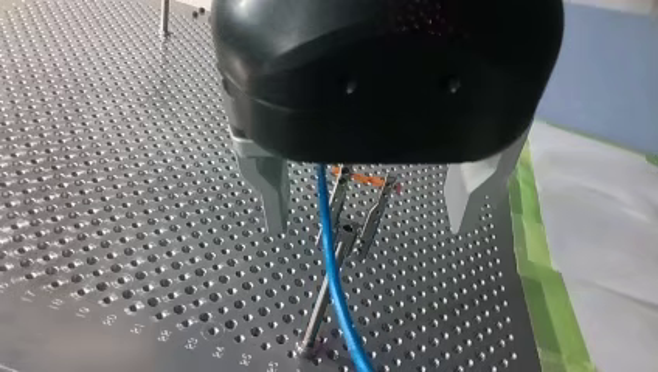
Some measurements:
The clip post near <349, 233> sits 281 millimeters from the camera.
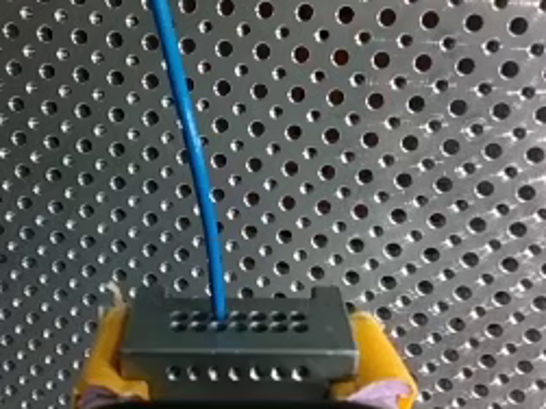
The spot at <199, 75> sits 351 millimeters from the camera.
